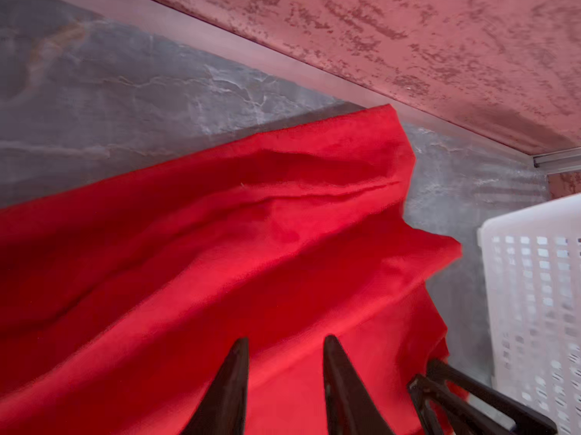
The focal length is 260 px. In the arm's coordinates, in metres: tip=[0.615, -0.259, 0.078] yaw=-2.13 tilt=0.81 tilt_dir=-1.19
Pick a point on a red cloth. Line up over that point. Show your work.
Red cloth: pixel (93, 294)
Where the gripper would land: (237, 322)
Gap right in the picture ≈ -0.062 m
Gap up in the picture ≈ 0.018 m
Picture right, in the arm's axes = (cos(yaw), sin(yaw)) = (cos(-2.13), sin(-2.13)) = (-0.531, -0.848)
Picture up, in the arm's axes = (-sin(yaw), cos(yaw)) = (0.848, -0.531)
Move = gap right · picture right + gap up · picture up = -0.062 · (-0.531, -0.848) + 0.018 · (0.848, -0.531) = (0.048, 0.043) m
Target = tip + move = (0.615, -0.259) + (0.048, 0.043) = (0.663, -0.216) m
Length of the move = √(0.048² + 0.043²) = 0.064 m
Lined up to begin with (within 0.02 m)? 0.064 ≥ 0.02, so no
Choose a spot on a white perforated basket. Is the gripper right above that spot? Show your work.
White perforated basket: pixel (568, 252)
Where the gripper would land: (237, 322)
Gap right in the picture ≈ 0.314 m
Gap up in the picture ≈ 0.030 m
Picture right, in the arm's axes = (cos(yaw), sin(yaw)) = (cos(-2.13), sin(-2.13)) = (-0.531, -0.848)
Picture up, in the arm's axes = (-sin(yaw), cos(yaw)) = (0.848, -0.531)
Move = gap right · picture right + gap up · picture up = 0.314 · (-0.531, -0.848) + 0.030 · (0.848, -0.531) = (-0.141, -0.282) m
Target = tip + move = (0.615, -0.259) + (-0.141, -0.282) = (0.474, -0.541) m
Length of the move = √((-0.141)² + (-0.282)²) = 0.315 m
Lined up (within 0.02 m)? 0.315 ≥ 0.02, so no
